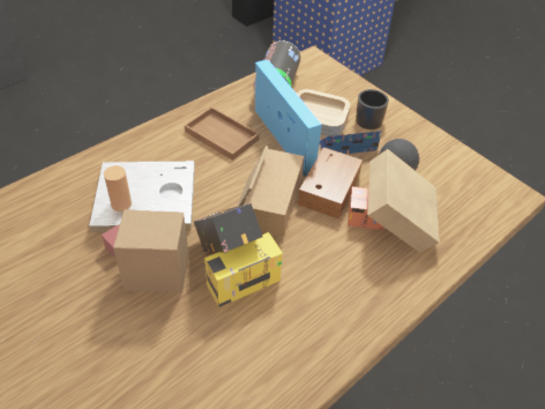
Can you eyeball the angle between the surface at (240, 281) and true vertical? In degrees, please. 0 degrees.
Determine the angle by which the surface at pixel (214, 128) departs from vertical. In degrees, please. 90 degrees.
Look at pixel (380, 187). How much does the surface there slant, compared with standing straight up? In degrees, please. 38 degrees.
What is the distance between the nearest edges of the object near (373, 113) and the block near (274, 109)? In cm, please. 12.7 cm.
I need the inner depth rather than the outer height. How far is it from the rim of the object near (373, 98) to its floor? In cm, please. 4.4 cm.
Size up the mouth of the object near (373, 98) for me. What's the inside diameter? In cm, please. 4.7 cm.
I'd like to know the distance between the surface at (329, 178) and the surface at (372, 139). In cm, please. 13.1 cm.
